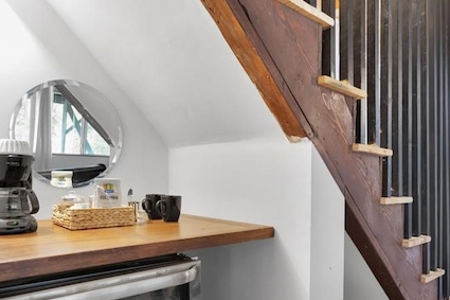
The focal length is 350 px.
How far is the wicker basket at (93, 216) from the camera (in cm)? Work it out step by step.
Edges: (51, 216), (136, 219)
Physical span: about 30.1 cm
Span in pixels = sqrt((136 - 51)^2 + (219 - 216)^2) = 85 px
Distance = focal length * physical span / span in pixels = 350 * 30.1 / 85 = 123.9 cm
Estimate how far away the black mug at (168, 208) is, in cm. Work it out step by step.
Edges: (168, 194), (168, 222)
Physical span: about 11.0 cm
Span in pixels = 222 - 194 = 28 px
Distance = focal length * physical span / span in pixels = 350 * 11.0 / 28 = 137.5 cm
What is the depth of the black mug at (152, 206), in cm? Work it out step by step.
Edges: (151, 193), (151, 220)
Physical span: about 11.2 cm
Span in pixels = 220 - 193 = 27 px
Distance = focal length * physical span / span in pixels = 350 * 11.2 / 27 = 145.2 cm
